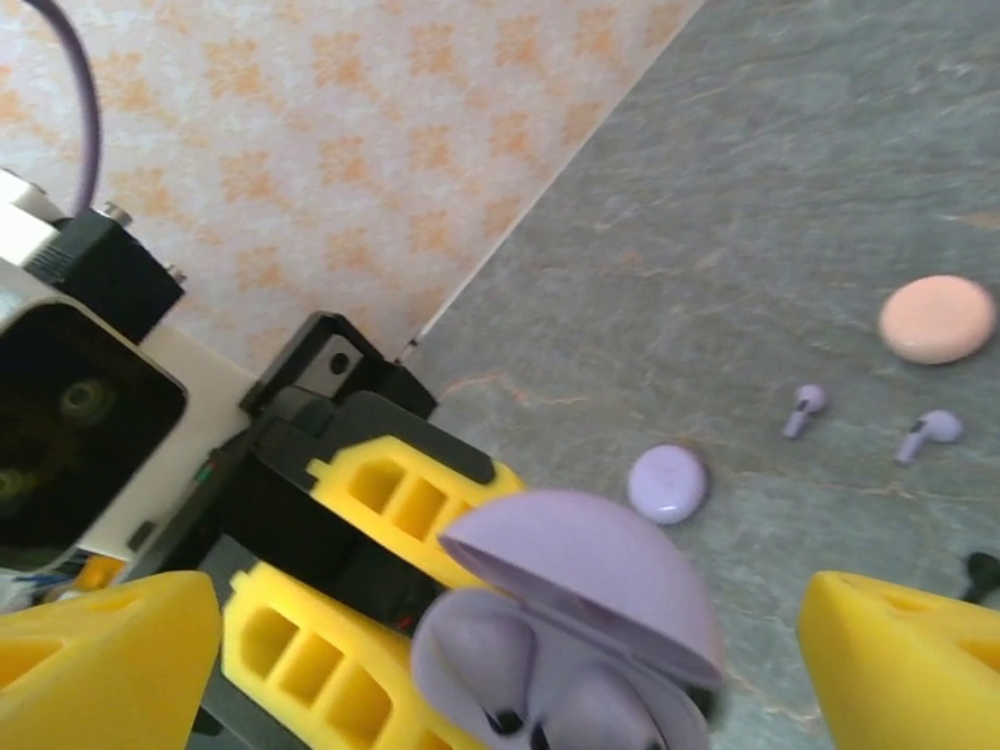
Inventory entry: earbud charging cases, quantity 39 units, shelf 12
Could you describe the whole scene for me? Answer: A black robotic gripper with yellow, hollow-ribbed fingers reaches in from the left beside an open lavender earbud case. On the grey marbled surface lie two lavender earbuds, a lavender disc and a peach disc. Behind the robot is a pale surface patterned with orange floral motifs, and more yellow finger tips show at the bottom corners.
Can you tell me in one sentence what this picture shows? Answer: A robot gripper with yellow fingers is at an open lavender earbud case above a grey marbled surface, where two earbuds and two smooth round objects lie.
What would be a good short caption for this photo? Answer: Robot gripper with lavender earbud case
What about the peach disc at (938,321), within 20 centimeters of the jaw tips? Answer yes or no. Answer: no
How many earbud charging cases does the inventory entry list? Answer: 39 units
